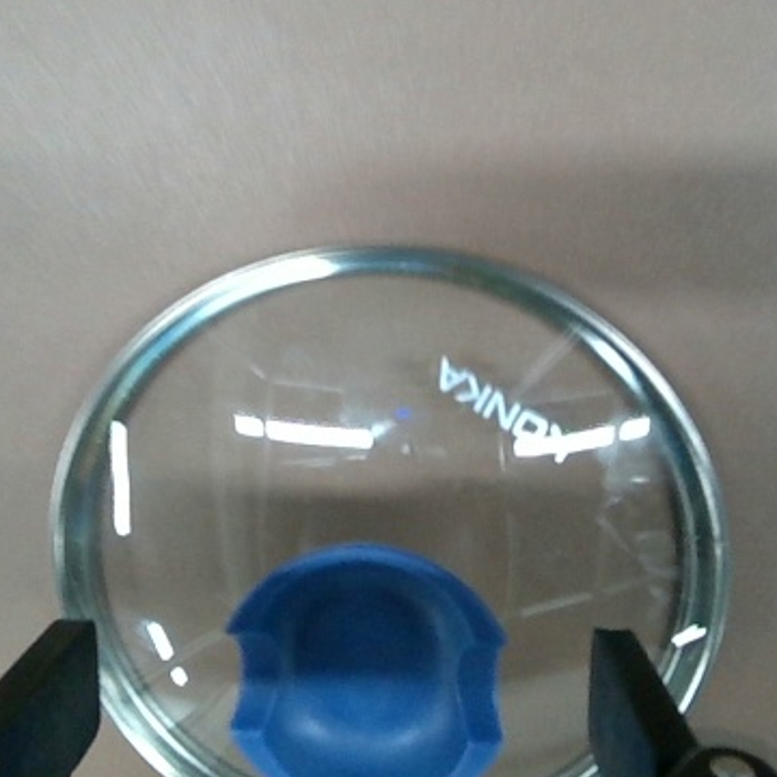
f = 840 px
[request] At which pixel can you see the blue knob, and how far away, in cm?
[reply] (359, 685), 17.2 cm
